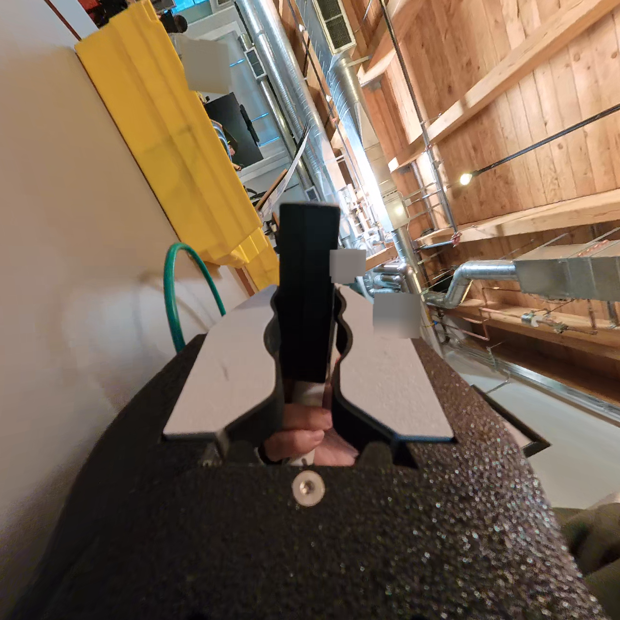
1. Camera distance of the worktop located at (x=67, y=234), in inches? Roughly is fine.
It's 6 in away.
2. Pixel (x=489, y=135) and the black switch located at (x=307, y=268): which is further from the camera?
Pixel (x=489, y=135), it's more distant.
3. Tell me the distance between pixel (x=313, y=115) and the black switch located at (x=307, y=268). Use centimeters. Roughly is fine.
About 614 cm.
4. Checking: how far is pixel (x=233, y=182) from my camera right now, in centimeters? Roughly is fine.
Its depth is about 32 cm.
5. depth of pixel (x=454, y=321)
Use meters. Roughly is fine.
Looks like 4.14 m.
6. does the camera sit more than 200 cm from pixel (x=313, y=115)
Yes
